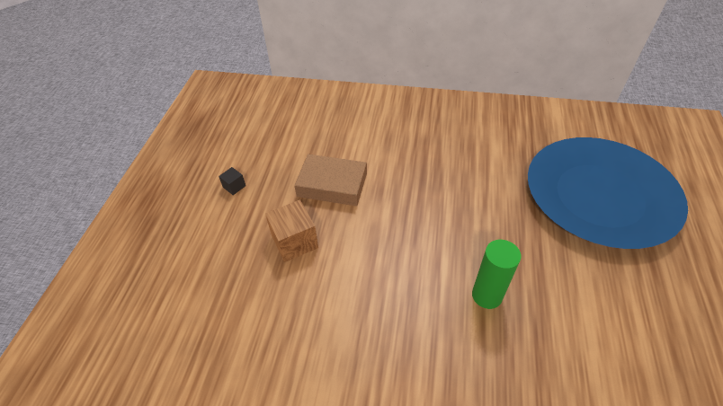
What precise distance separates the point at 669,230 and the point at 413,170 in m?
0.296

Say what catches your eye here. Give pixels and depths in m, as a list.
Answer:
- block (232, 180): 0.578 m
- box (331, 180): 0.574 m
- cylinder (495, 273): 0.433 m

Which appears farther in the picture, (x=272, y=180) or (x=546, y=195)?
(x=272, y=180)

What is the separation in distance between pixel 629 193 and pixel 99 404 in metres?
0.624

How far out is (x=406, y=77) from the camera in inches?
44.09

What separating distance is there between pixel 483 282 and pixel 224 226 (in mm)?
308

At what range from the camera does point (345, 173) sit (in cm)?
58.0

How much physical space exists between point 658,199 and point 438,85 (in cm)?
65.0

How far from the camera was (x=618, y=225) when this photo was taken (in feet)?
1.783

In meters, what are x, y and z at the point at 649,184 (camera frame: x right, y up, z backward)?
(0.350, 0.023, -0.576)

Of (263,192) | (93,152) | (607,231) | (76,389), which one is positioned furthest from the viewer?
(93,152)

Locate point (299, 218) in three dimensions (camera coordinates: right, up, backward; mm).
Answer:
(-69, -17, -511)

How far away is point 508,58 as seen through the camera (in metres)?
1.038

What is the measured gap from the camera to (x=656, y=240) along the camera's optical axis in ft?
1.690

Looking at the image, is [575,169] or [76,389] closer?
[76,389]

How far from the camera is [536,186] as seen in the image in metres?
0.570

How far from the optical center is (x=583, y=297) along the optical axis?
491mm

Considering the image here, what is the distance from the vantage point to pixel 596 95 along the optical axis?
1.073m
